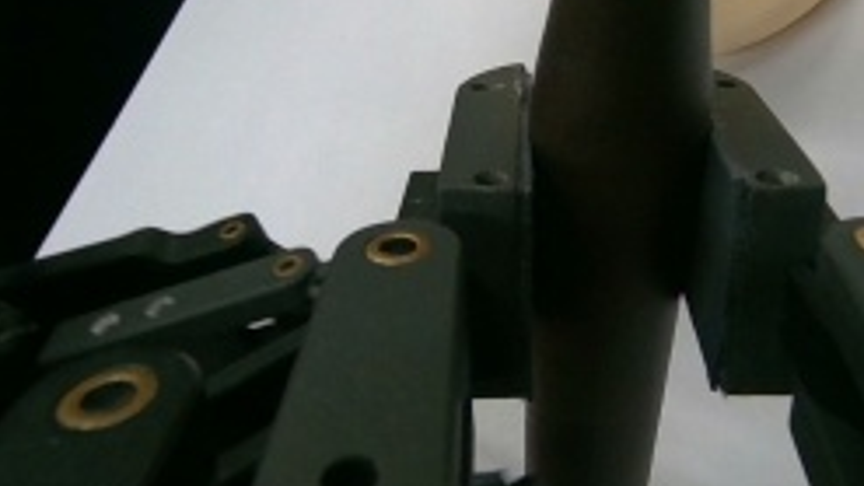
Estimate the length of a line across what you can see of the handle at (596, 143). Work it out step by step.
Actual size ≈ 2.1 cm
Endpoints: (533, 140), (708, 149)
Apparent size = √((708 − 533)² + (149 − 140)²) = 175 px
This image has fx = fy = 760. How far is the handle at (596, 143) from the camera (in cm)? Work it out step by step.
Distance from the camera = focal length × actual size ÷ apparent size = 760 × 2.1 ÷ 175 = 9.1 cm
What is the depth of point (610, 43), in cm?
8.2
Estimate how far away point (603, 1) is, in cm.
8.1
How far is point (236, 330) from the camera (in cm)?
12.2
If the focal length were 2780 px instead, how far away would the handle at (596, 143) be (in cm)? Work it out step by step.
Distance from the camera = focal length × actual size ÷ apparent size = 2780 × 2.1 ÷ 175 = 33.4 cm
